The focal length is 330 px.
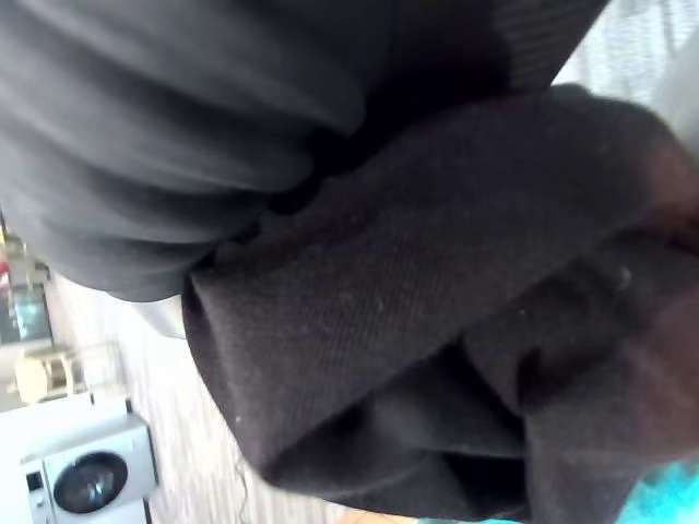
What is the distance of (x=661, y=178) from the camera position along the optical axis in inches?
2.19

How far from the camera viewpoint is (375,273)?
2.30 inches

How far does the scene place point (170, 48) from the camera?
3.6 centimetres

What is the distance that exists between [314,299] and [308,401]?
1.9 centimetres

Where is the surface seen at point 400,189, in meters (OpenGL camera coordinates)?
(0.010, 0.015, -0.056)

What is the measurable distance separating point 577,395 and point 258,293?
6.4cm

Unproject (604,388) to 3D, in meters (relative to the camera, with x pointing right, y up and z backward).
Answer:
(0.048, -0.020, -0.060)

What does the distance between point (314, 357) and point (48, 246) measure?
72 mm

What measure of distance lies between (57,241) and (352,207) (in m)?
0.069

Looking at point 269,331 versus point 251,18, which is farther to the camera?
point 269,331

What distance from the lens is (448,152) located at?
0.053 metres

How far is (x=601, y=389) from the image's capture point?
0.061 m

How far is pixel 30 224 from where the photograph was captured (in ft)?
0.247

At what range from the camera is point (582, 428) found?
6.2cm

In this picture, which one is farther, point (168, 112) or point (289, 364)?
point (289, 364)

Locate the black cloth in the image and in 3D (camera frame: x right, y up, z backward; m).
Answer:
(415, 326), at (0.013, -0.009, -0.056)

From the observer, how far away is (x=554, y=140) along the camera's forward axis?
0.051 meters
